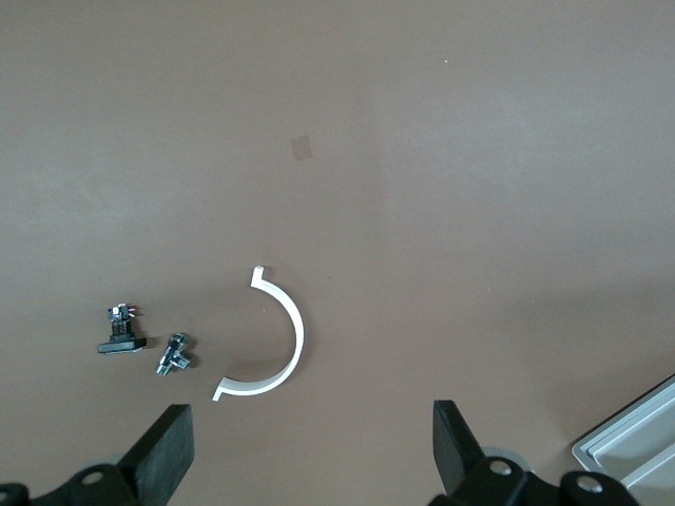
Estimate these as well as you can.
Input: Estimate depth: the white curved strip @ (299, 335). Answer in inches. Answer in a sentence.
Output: From the viewpoint of this photo, the white curved strip @ (299, 335) is 21.4 inches away.
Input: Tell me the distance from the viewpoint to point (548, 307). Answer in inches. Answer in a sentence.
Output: The scene depth at point (548, 307) is 21.8 inches.
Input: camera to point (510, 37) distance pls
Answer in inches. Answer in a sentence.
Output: Point (510, 37) appears at a camera distance of 20.3 inches.
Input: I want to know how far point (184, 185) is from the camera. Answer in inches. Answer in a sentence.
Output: The camera is separated from point (184, 185) by 21.3 inches.
